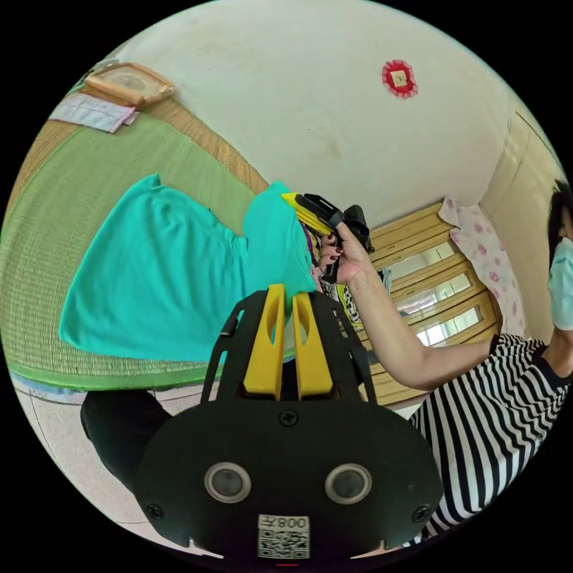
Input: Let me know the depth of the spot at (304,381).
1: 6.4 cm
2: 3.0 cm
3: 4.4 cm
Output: 1
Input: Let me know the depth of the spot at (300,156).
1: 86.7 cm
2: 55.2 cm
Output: 1
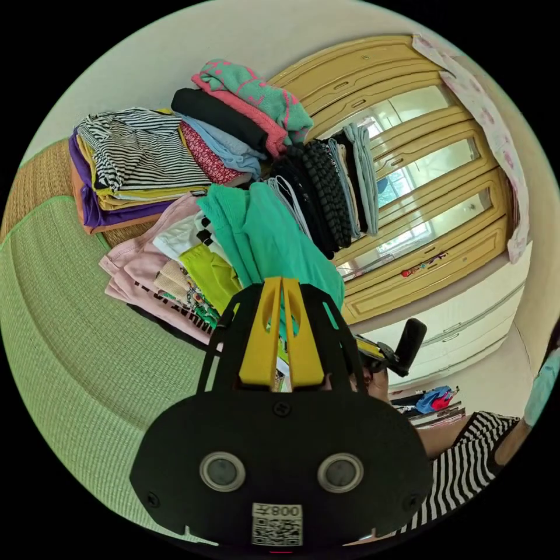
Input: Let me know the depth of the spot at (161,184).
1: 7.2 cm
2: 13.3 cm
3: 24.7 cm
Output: 3
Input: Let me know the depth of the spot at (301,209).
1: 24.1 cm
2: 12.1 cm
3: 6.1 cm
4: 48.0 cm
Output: 4
